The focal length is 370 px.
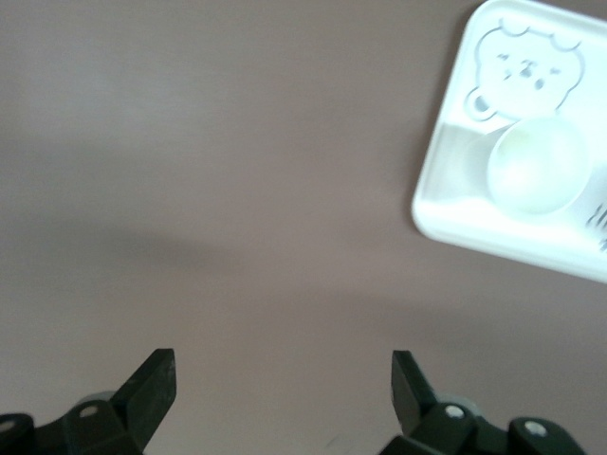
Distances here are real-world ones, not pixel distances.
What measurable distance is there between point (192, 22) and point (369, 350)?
35.9 cm

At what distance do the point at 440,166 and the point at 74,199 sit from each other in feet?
1.157

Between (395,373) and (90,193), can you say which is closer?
(395,373)

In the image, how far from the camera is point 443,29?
33.0 centimetres

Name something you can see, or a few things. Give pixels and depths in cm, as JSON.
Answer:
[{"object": "tray", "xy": [446, 205], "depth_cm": 35.2}]

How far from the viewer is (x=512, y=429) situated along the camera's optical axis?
0.096 m

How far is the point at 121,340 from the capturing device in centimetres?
37.9

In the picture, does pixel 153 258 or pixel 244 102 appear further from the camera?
pixel 153 258

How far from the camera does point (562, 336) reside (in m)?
0.385

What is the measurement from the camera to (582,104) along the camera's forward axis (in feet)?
1.119

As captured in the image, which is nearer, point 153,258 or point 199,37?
point 199,37

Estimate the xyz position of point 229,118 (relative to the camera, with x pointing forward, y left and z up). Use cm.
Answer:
(34.1, 7.2, 10.5)

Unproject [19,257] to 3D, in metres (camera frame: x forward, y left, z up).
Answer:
(0.362, 0.286, -0.026)

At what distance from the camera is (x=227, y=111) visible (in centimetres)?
34.0

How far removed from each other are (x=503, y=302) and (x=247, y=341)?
0.881 feet

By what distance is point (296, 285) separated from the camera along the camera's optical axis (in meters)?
0.371

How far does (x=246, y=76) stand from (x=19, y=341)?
356 mm

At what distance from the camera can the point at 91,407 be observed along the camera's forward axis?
106 millimetres
